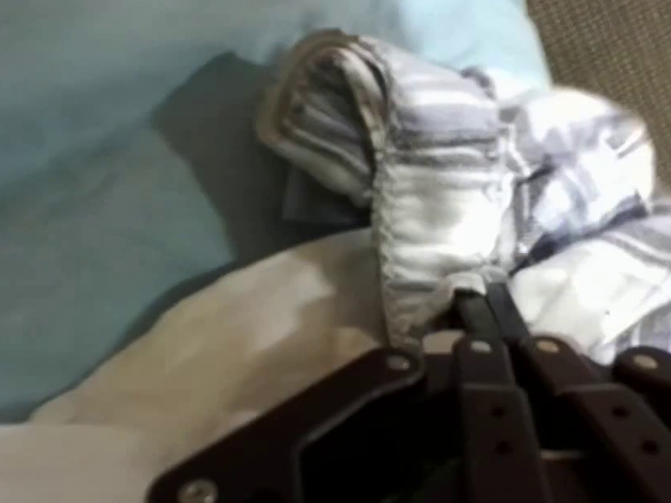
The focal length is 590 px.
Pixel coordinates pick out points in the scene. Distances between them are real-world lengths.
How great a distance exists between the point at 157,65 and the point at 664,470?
0.574 feet

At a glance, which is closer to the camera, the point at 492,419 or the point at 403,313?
the point at 492,419

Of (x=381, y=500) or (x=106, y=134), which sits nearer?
(x=381, y=500)

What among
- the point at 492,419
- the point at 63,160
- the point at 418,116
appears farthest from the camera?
the point at 63,160

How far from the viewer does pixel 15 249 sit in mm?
177

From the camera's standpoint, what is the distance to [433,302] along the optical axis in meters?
0.157

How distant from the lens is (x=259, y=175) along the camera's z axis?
0.203 meters

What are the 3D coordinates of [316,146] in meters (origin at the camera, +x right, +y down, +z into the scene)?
(-0.006, -0.031, 0.180)

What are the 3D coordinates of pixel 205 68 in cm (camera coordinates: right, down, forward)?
(-4.2, -5.9, 19.7)

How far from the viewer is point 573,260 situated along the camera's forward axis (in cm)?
16.6

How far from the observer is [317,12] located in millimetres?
212

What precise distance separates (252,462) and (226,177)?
0.401 ft

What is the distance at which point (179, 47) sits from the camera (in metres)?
0.194

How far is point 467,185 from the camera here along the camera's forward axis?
16.0 centimetres

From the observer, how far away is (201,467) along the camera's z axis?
9.2 cm

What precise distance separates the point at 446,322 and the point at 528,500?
81mm

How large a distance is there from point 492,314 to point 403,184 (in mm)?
43

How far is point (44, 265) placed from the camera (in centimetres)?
17.9

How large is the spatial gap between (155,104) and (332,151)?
5.9 centimetres

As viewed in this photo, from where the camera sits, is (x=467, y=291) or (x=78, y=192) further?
(x=78, y=192)

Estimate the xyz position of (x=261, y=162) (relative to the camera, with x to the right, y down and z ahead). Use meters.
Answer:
(-0.025, -0.030, 0.203)

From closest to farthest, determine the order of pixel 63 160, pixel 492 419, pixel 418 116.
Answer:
pixel 492 419 → pixel 418 116 → pixel 63 160

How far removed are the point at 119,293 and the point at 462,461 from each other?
0.132 m
